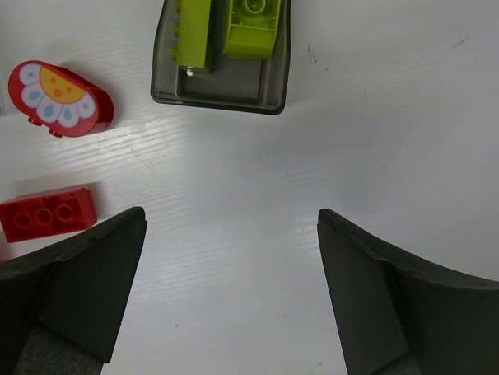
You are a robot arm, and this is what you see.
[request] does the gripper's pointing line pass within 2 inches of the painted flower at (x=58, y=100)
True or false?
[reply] False
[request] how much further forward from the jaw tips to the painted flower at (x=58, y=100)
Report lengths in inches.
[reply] 3.8 inches
